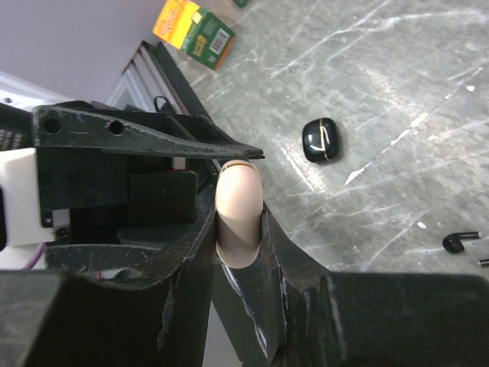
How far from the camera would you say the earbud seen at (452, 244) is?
I'd estimate 27.7 centimetres.

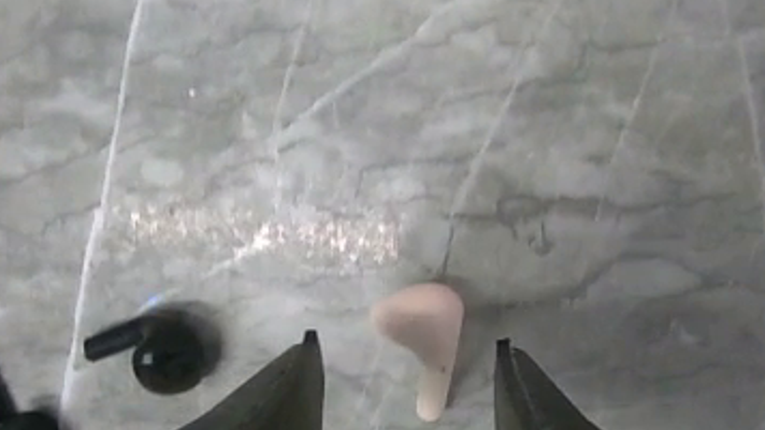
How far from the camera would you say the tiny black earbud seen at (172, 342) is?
I'd estimate 18.3 centimetres.

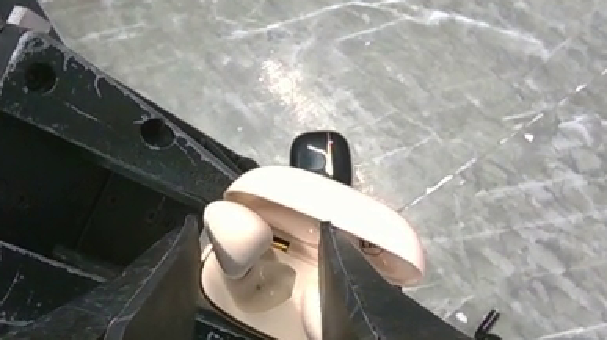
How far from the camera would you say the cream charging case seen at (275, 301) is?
I'd estimate 16.0 centimetres.

